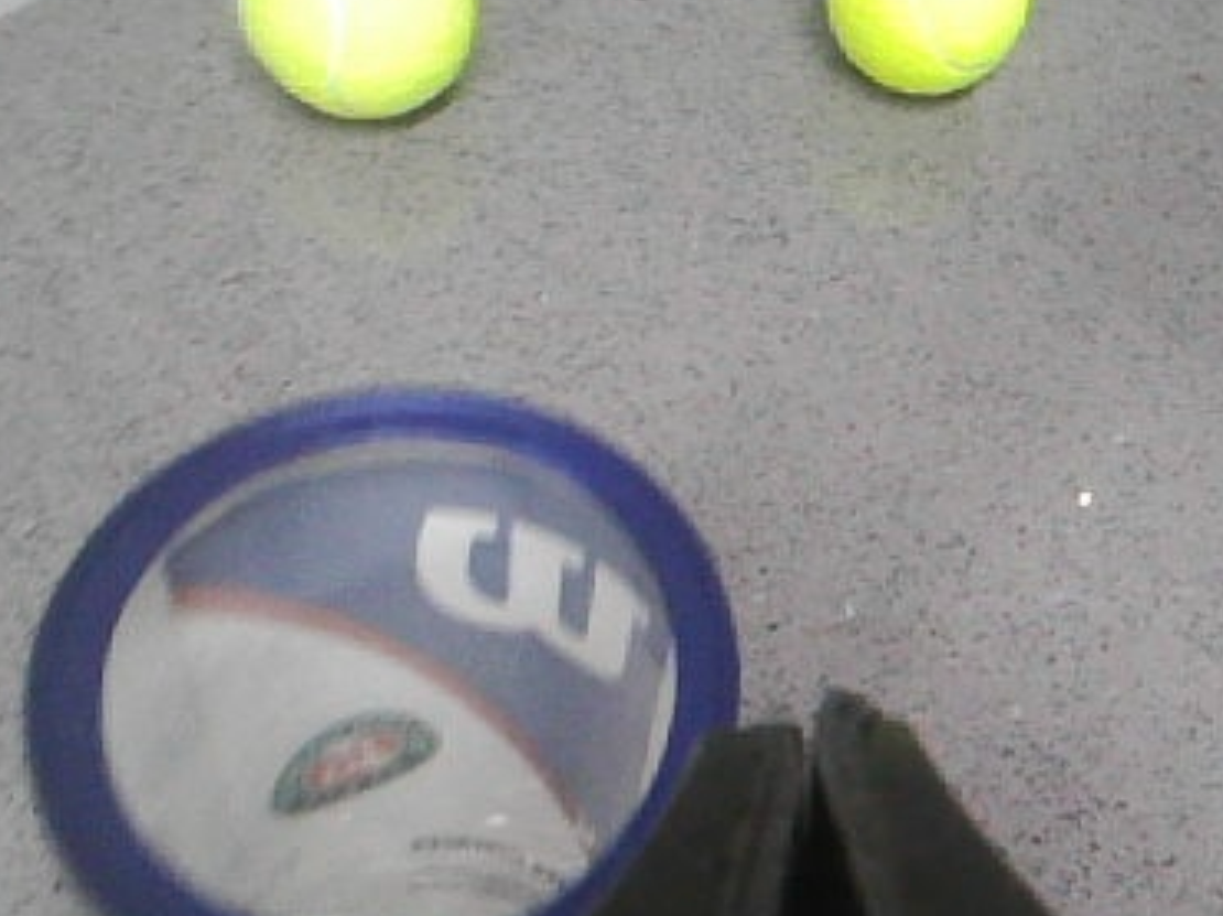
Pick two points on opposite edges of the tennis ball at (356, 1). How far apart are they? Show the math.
Physical size ≈ 6.5 cm
Edges: (239, 1), (474, 1)
Size in pixels = 474 - 239 = 235 px
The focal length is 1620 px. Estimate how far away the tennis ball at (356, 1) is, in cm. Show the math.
Depth = focal length × physical size / size in pixels = 1620 × 6.5 / 235 = 44.8 cm
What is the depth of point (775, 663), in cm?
42.4
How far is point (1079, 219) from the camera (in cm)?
53.0
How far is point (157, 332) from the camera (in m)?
0.45
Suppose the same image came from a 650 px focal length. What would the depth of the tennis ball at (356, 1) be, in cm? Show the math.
Depth = focal length × physical size / size in pixels = 650 × 6.5 / 235 = 18.0 cm
